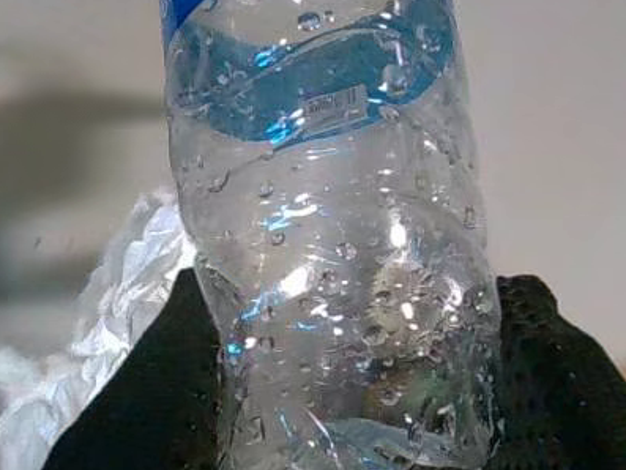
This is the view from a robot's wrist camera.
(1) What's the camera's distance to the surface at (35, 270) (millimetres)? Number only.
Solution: 231
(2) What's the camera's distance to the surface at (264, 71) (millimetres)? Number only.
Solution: 90
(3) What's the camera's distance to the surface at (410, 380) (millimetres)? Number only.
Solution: 78
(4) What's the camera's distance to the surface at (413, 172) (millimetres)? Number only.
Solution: 86
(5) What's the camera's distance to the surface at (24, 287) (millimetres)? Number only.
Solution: 226
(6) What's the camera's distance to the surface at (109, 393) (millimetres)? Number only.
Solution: 69
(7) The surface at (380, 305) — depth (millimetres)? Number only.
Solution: 79
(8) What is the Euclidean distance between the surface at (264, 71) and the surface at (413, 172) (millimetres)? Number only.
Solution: 26
